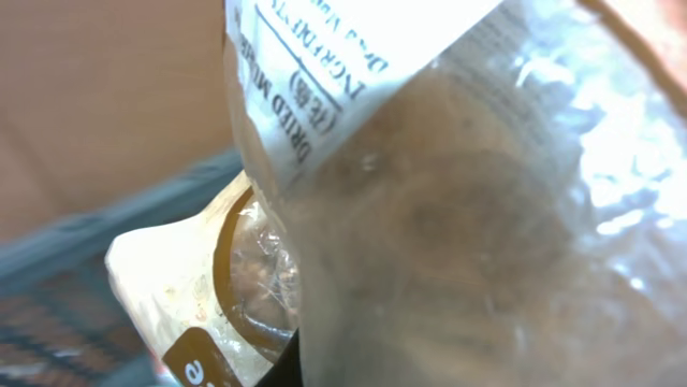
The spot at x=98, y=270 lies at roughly 33 centimetres from the camera.
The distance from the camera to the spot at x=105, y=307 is 37 centimetres.
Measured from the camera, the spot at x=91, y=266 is 32 centimetres away.
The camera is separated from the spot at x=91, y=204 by 35 centimetres.
